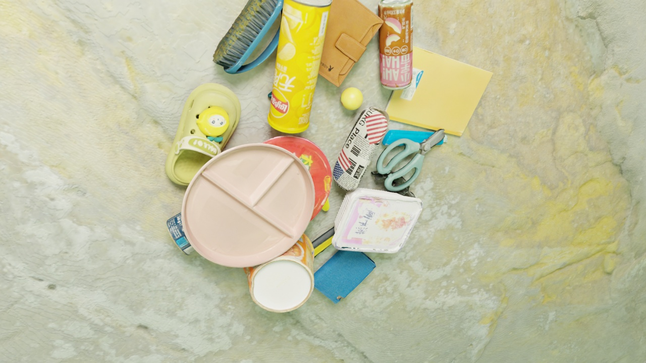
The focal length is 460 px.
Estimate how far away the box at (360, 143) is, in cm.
86.7
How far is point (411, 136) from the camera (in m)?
0.936
